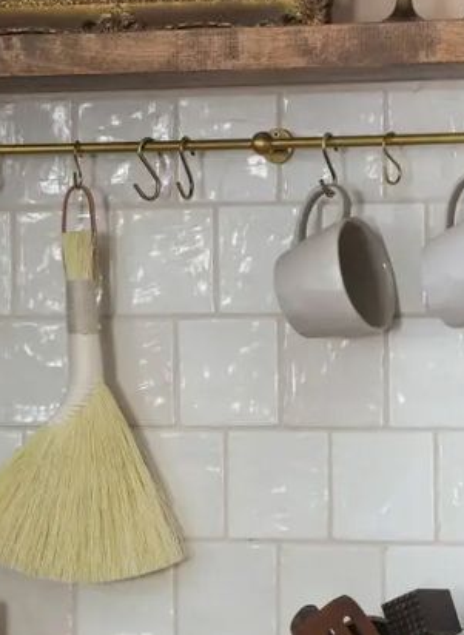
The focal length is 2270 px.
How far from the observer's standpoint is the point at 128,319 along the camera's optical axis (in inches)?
101

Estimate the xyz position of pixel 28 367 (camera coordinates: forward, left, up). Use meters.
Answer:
(2.60, 0.23, -0.06)

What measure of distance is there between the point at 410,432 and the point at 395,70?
0.41 m

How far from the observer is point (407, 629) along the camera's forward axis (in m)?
2.35

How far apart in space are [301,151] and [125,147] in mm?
198

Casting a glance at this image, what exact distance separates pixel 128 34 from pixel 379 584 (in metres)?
0.66

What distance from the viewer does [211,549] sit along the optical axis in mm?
2535

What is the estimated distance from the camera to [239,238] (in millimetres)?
2531

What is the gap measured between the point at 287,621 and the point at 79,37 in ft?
2.23

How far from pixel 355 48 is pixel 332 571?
0.60 m

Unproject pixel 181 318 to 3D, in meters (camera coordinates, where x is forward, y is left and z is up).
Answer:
(2.56, 0.06, 0.00)

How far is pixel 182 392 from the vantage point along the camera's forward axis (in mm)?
2551

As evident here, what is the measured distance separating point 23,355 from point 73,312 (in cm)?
11

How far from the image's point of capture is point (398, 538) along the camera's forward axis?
247 cm

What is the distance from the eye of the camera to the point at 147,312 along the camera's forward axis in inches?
101

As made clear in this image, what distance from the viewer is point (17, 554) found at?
2567 millimetres

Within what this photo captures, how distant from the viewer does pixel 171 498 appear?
8.36 ft

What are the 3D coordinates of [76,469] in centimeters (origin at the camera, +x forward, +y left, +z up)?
(255, 17, -17)
